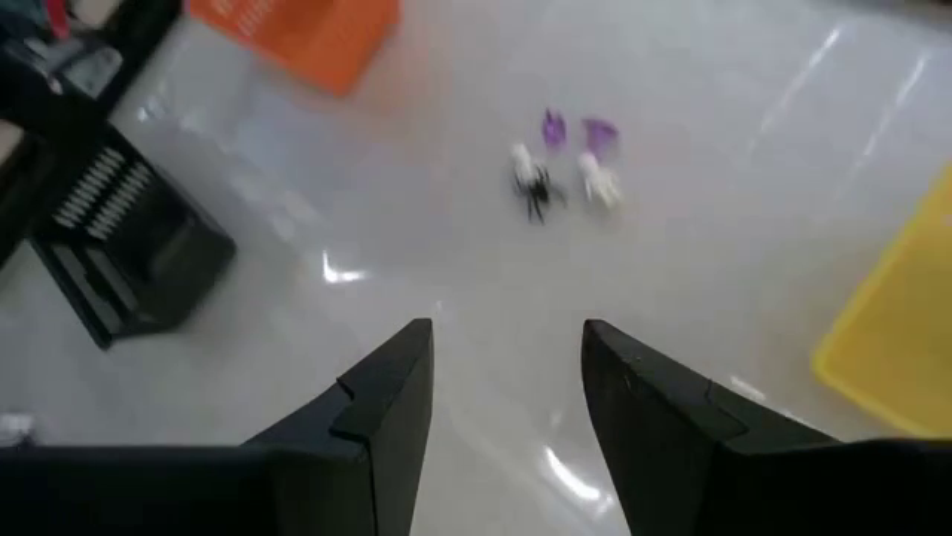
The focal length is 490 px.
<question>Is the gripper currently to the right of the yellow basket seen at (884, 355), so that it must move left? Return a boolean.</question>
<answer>False</answer>
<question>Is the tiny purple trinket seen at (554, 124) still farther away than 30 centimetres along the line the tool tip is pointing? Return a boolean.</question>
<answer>False</answer>
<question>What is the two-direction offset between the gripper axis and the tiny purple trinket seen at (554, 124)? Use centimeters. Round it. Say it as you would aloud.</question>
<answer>Four centimetres to the right / three centimetres up.</answer>
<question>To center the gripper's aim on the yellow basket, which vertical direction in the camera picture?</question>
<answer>Down.</answer>
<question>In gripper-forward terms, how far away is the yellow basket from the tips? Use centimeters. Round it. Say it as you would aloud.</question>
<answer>Ten centimetres.</answer>
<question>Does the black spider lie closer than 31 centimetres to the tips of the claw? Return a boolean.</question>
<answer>True</answer>
